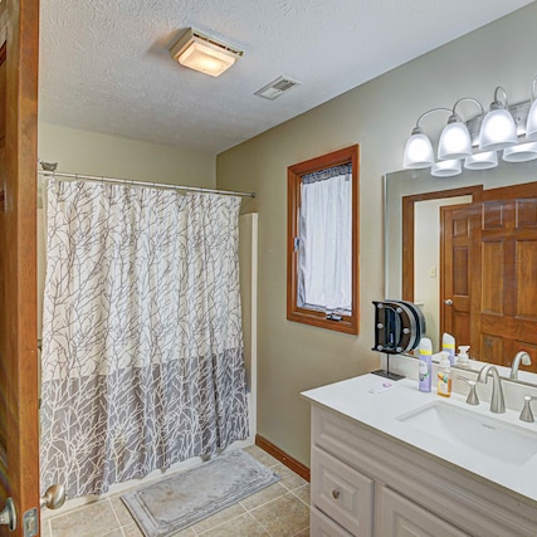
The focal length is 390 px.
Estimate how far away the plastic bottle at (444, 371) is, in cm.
167.0
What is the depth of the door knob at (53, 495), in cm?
86.4
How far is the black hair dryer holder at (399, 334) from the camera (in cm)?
188.5
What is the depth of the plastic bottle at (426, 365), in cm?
173.5
